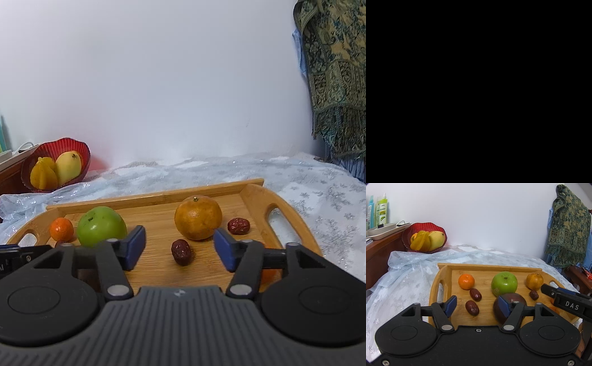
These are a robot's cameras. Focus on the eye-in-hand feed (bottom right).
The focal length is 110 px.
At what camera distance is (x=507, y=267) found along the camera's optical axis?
0.336 meters

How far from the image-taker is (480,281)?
278 millimetres

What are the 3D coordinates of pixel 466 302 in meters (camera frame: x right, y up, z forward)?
(-0.025, -0.064, 0.212)

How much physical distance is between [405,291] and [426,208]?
1.647ft

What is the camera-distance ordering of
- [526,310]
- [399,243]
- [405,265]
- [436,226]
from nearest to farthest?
[526,310] < [405,265] < [399,243] < [436,226]

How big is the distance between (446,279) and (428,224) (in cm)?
40.9

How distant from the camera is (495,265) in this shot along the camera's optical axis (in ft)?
1.091

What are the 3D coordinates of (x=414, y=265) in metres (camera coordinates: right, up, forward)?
(-0.210, 0.022, 0.299)

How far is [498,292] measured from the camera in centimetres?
21.3

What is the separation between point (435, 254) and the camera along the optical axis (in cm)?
35.2

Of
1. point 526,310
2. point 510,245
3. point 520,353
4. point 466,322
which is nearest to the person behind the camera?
point 520,353

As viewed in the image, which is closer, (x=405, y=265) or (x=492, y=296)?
(x=492, y=296)

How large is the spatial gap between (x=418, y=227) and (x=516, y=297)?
0.545 meters

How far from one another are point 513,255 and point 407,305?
54.2cm

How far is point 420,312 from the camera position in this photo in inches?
2.93

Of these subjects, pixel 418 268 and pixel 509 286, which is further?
pixel 418 268

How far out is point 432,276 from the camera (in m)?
0.275

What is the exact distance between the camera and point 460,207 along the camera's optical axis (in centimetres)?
50.5

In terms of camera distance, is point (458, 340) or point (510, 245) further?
point (510, 245)

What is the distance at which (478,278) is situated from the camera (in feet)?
0.936

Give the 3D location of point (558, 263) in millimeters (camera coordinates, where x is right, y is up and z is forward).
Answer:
(580, 62, 599)

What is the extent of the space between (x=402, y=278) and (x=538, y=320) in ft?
1.036

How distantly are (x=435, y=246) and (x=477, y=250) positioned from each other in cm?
23.3
